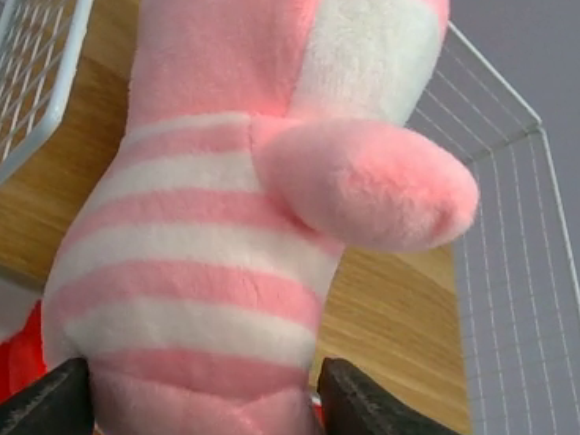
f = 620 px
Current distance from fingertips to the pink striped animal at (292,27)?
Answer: 7.9 cm
